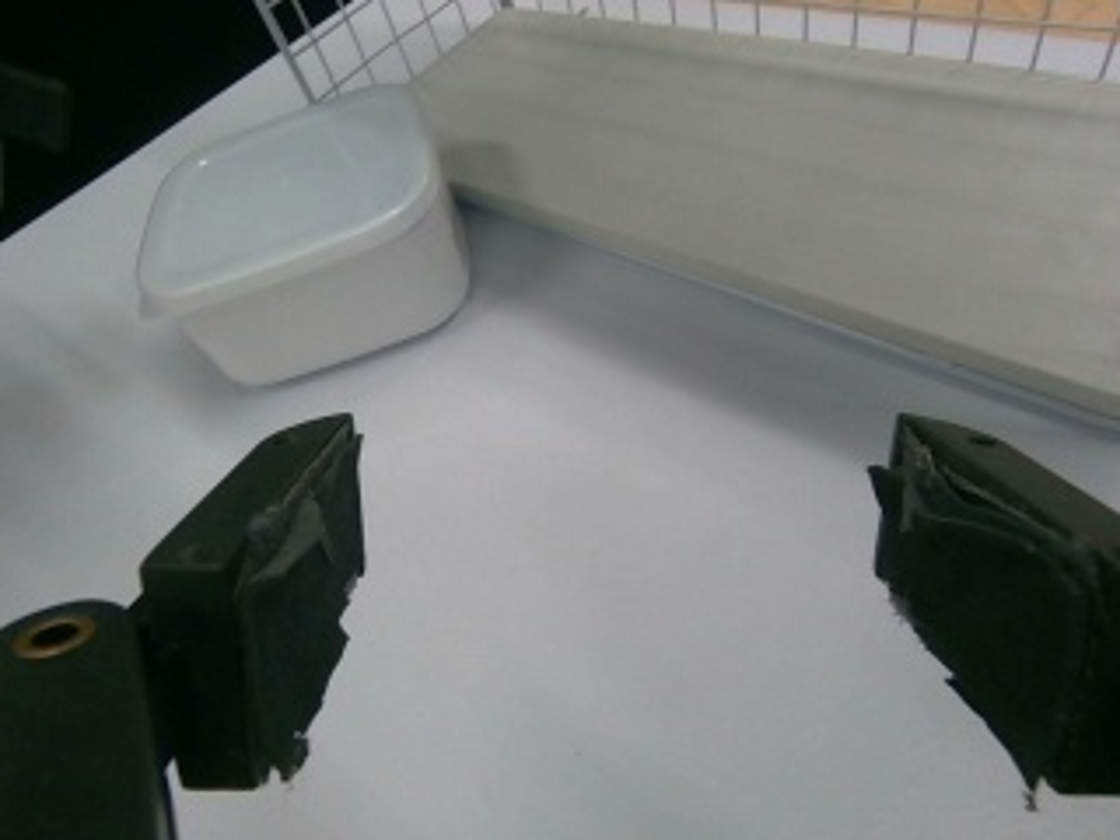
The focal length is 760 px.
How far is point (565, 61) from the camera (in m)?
0.409
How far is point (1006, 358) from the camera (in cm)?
23.2
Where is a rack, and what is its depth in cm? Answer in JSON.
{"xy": [869, 194], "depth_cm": 28.9}
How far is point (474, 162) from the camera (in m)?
0.371
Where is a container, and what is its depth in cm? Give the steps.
Location: (306, 236)
Opposite edges: (141, 297), (450, 194)
Size in pixels = √((450 - 141)² + (297 - 194)²) = 326 px
True size ≈ 12.2 cm
Depth = focal length · true size / size in pixels = 760 · 12.2 / 326 = 28.4 cm
